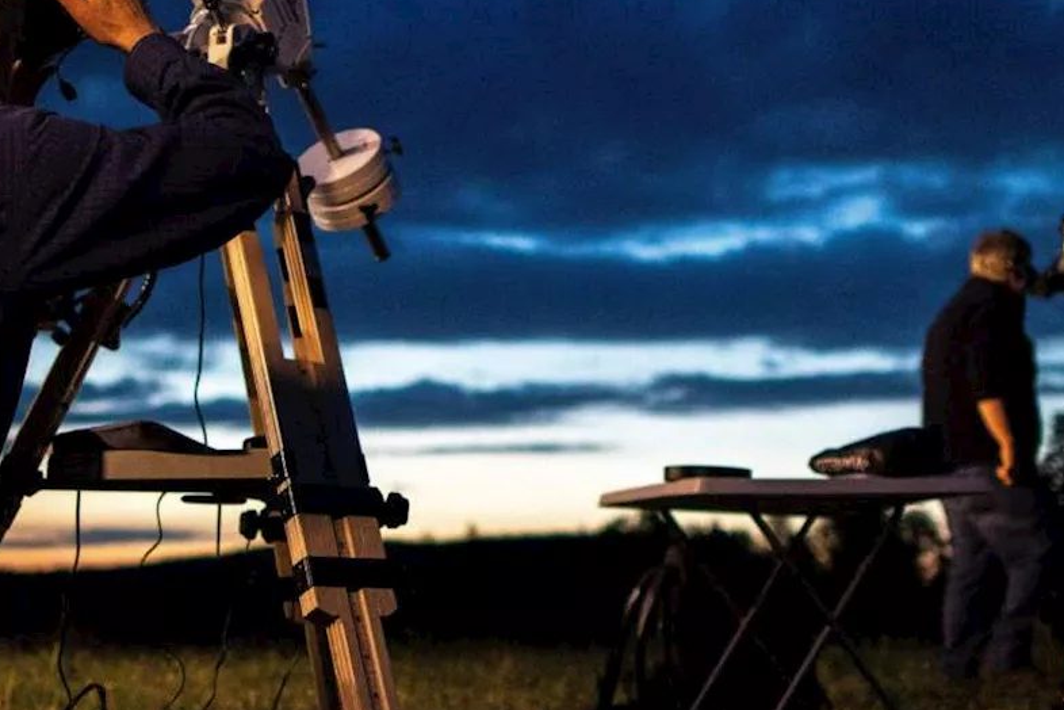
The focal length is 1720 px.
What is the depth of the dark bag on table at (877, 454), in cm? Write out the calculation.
Edge pixels: (808, 459), (945, 459)
Actual size ≈ 37.3 cm
Size in pixels = 945 - 808 = 137 px
Distance from the camera = focal length · actual size / size in pixels = 1720 · 37.3 / 137 = 468.3 cm
